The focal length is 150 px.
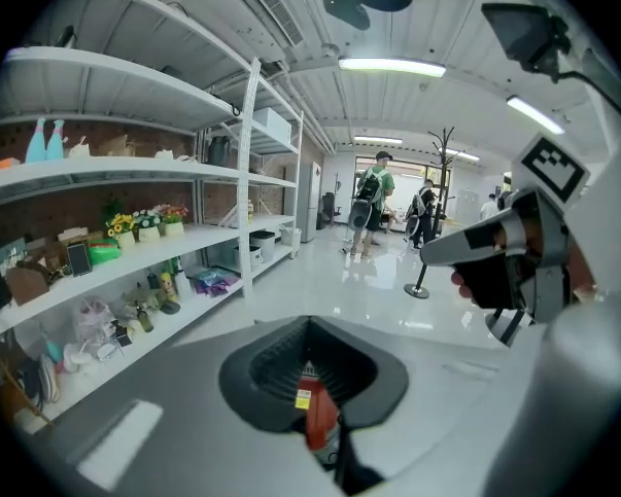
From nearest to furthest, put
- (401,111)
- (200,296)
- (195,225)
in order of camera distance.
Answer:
(200,296) → (195,225) → (401,111)

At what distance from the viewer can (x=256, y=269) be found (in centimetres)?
137.5

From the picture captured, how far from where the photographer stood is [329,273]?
1.853 metres

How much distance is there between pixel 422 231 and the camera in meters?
2.997

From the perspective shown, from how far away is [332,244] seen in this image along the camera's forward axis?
9.996 ft

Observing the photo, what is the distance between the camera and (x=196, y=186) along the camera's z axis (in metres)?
1.157

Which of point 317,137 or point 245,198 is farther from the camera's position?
point 317,137

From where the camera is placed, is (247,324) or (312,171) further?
(312,171)

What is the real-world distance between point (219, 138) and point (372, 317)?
1667 millimetres

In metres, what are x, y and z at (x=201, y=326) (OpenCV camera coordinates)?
(-0.742, 0.537, 0.876)

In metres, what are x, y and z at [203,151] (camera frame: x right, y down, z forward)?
(-0.969, -0.870, 1.106)

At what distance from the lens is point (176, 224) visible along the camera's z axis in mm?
800

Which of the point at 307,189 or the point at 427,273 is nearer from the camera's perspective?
the point at 427,273

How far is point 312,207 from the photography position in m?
2.860

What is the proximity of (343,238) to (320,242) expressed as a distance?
79.4 centimetres

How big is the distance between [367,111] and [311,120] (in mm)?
1202

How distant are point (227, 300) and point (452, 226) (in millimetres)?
3926

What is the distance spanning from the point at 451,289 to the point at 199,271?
280.0cm

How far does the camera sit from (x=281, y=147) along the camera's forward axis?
156.4 centimetres

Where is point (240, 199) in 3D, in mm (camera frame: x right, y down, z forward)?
(-488, -344, 1005)

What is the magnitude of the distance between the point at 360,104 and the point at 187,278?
3.866 m

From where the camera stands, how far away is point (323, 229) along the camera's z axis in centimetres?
434.1

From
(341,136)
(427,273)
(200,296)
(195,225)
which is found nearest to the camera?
(200,296)
